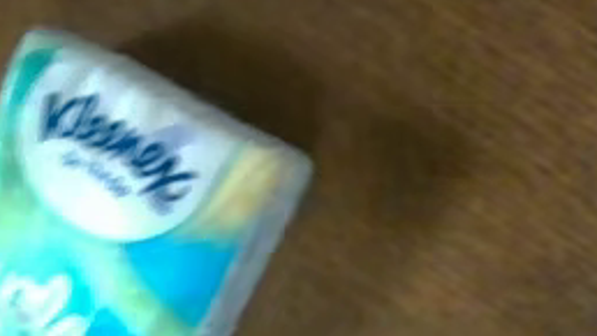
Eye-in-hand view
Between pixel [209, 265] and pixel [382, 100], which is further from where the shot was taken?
Pixel [382, 100]
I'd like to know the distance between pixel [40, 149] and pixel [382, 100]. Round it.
6 centimeters
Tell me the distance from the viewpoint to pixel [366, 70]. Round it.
14 centimeters
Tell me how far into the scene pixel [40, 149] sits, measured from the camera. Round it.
12 centimeters
